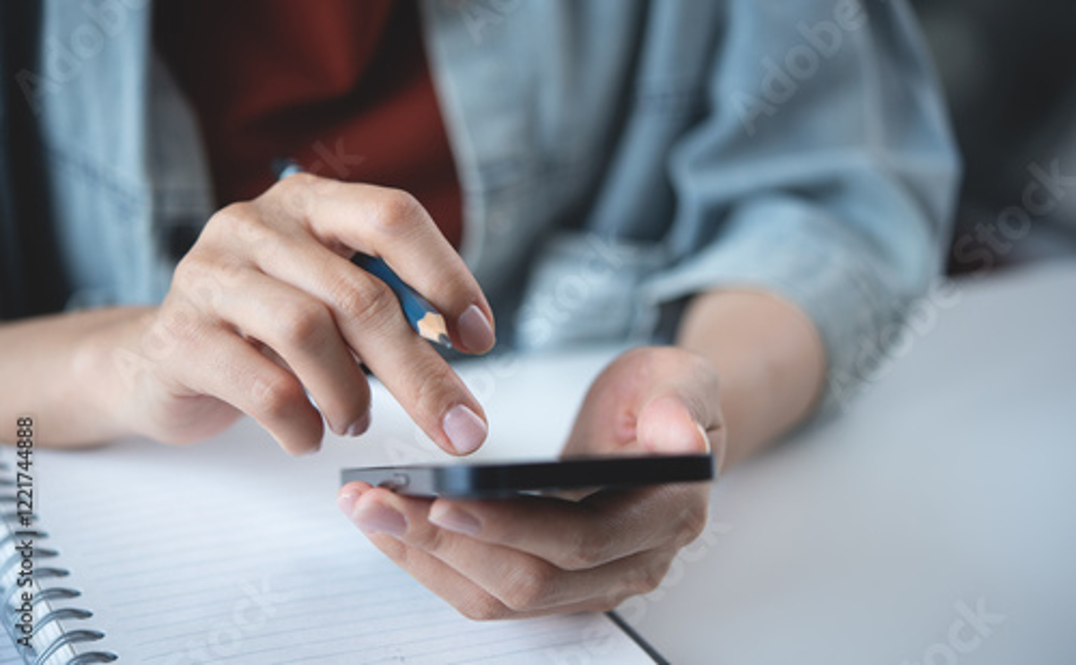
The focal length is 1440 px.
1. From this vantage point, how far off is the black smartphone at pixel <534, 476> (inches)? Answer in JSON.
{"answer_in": 20.3}
